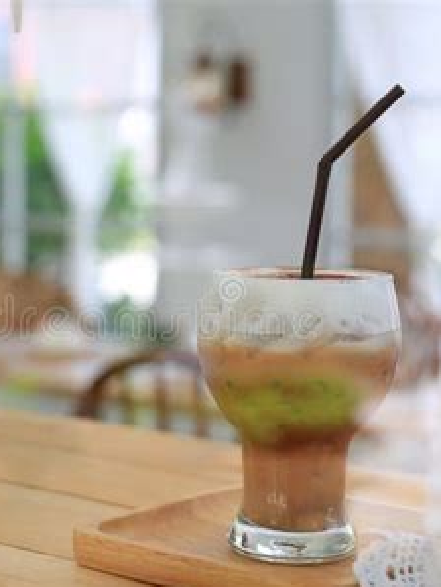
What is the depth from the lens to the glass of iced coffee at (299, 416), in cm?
75.3
